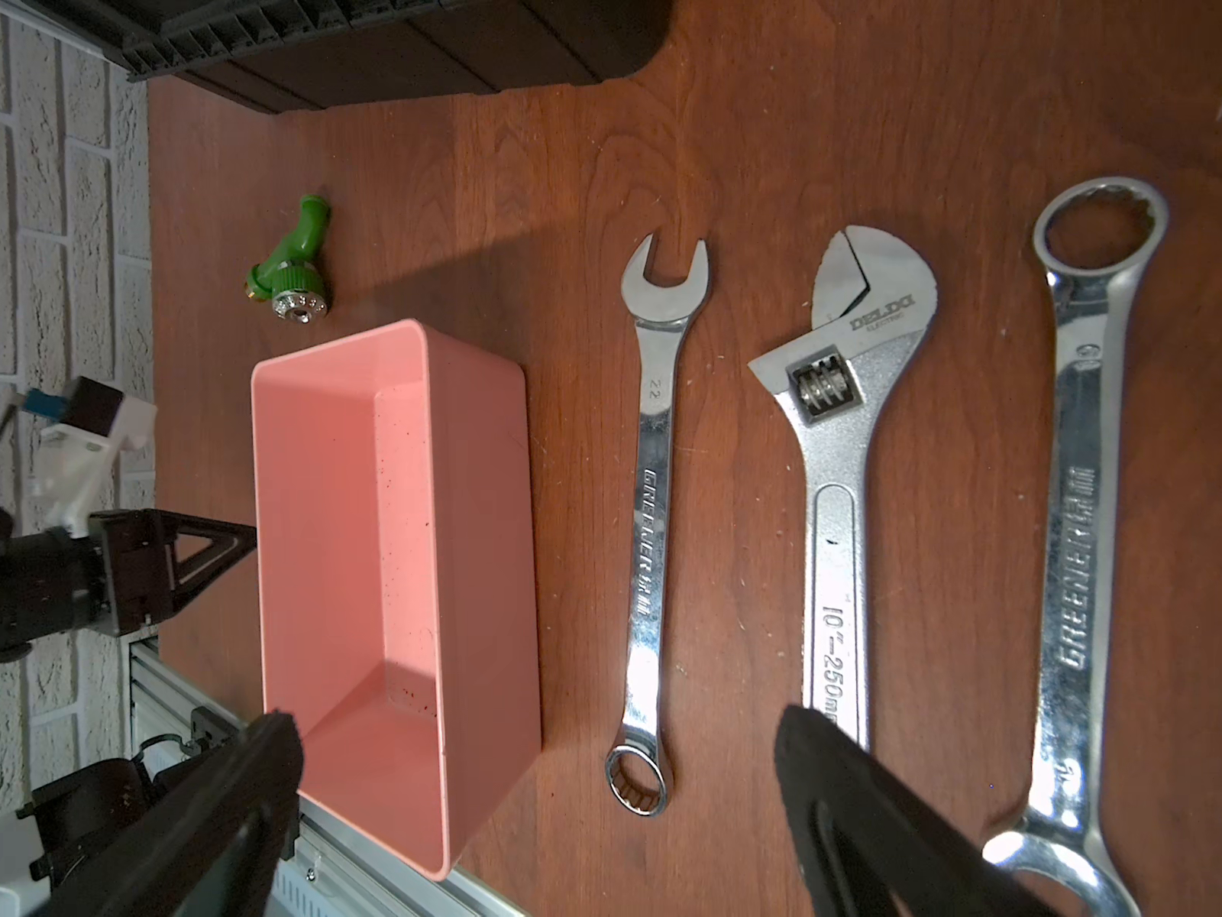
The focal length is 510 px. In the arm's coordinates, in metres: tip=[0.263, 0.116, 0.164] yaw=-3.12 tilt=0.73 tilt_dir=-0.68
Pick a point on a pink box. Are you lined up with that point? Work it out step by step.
Pink box: at (400, 666)
Going straight down, the gripper lands at: (754, 576)
Error right in the image ≈ -0.234 m
Error up in the image ≈ -0.092 m
Image right, in the arm's axes = (cos(yaw), sin(yaw)) = (cos(-3.12), sin(-3.12)) = (-1.000, -0.022)
Image up, in the arm's axes = (-sin(yaw), cos(yaw)) = (0.022, -1.000)
Move = error right · image right + error up · image up = -0.234 · (-1.000, -0.022) + (-0.092) · (0.022, -1.000) = (0.232, 0.097) m
New position = tip + move = (0.263, 0.116) + (0.232, 0.097) = (0.495, 0.213) m
Distance to move = √(0.232² + 0.097²) = 0.251 m
Lined up (within 0.02 m)? 0.251 ≥ 0.02, so no
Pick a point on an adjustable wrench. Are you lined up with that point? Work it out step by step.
Adjustable wrench: at (828, 377)
Going straight down, the gripper lands at: (754, 576)
Error right in the image ≈ 0.029 m
Error up in the image ≈ 0.077 m
Image right, in the arm's axes = (cos(yaw), sin(yaw)) = (cos(-3.12), sin(-3.12)) = (-1.000, -0.022)
Image up, in the arm's axes = (-sin(yaw), cos(yaw)) = (0.022, -1.000)
Move = error right · image right + error up · image up = 0.029 · (-1.000, -0.022) + 0.077 · (0.022, -1.000) = (-0.027, -0.078) m
New position = tip + move = (0.263, 0.116) + (-0.027, -0.078) = (0.236, 0.038) m
Distance to move = √((-0.027)² + (-0.078)²) = 0.083 m
Lined up (within 0.02 m)? 0.083 ≥ 0.02, so no
